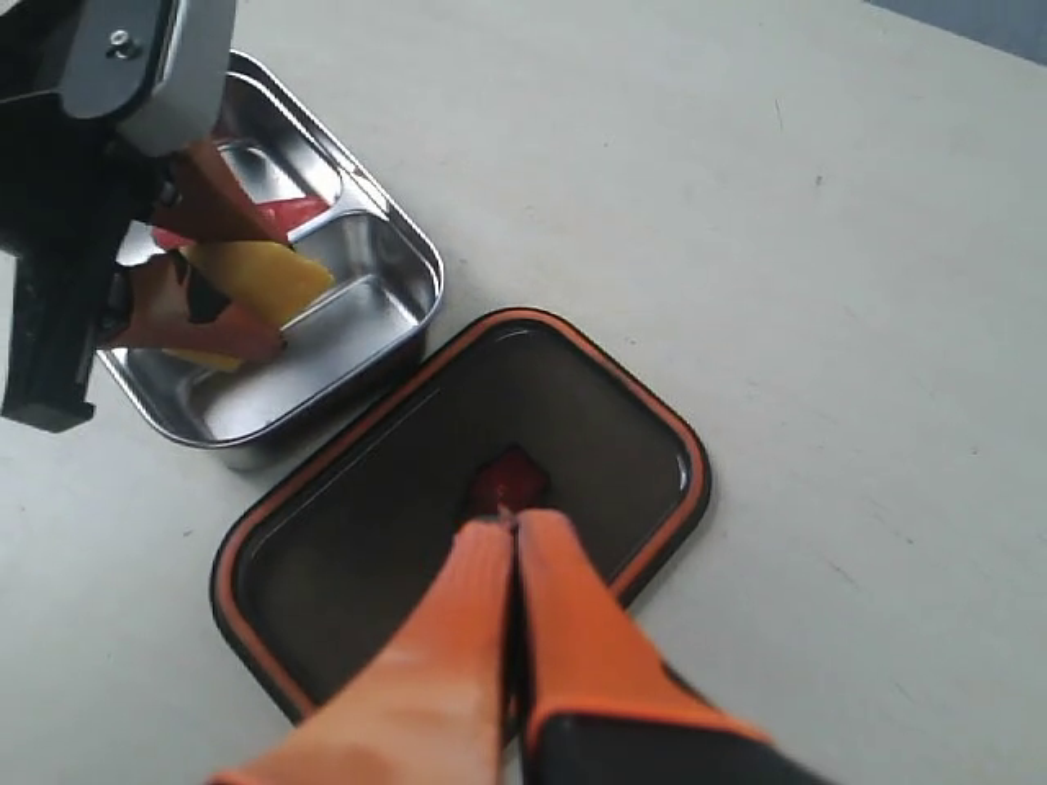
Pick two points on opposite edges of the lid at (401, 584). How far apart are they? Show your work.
True size ≈ 22.8 cm
Opposite edges: (270, 693), (642, 386)
Size in the image = √((642 − 270)² + (693 − 386)²) = 482 px
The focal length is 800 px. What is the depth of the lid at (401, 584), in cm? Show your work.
Depth = focal length × true size / size in the image = 800 × 22.8 / 482 = 37.8 cm
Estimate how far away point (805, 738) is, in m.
0.355
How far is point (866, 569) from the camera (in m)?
0.392
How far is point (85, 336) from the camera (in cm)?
24.2
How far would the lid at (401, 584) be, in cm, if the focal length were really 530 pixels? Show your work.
Depth = focal length × true size / size in the image = 530 × 22.8 / 482 = 25.1 cm
